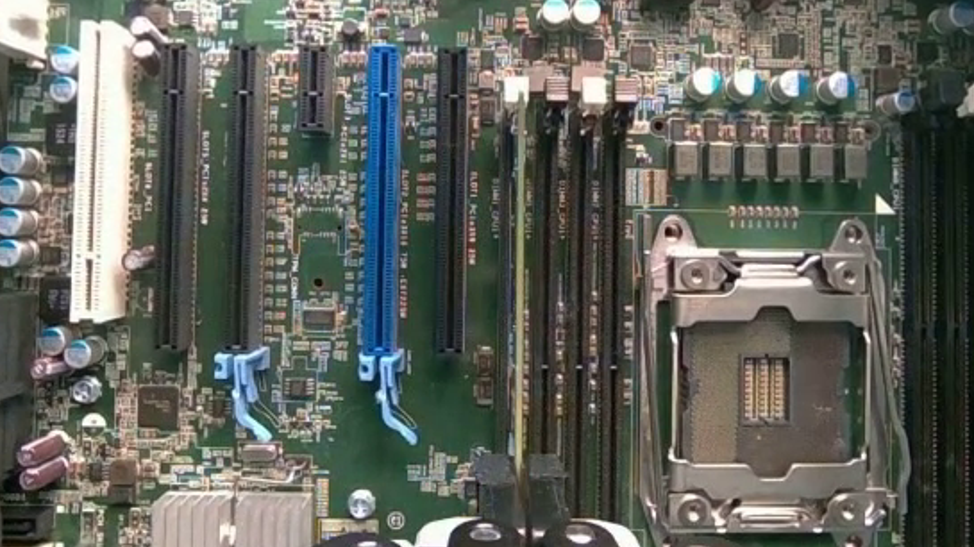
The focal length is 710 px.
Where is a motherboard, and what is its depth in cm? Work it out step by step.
Location: (392, 204)
Edges: (6, 266), (903, 250)
Size in pixels = sqrt((903 - 6)^2 + (266 - 250)^2) = 897 px
True size ≈ 27.3 cm
Distance from the camera = focal length * true size / size in pixels = 710 * 27.3 / 897 = 21.6 cm
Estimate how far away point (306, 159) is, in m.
0.217
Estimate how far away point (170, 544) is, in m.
0.202
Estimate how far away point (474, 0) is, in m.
0.220
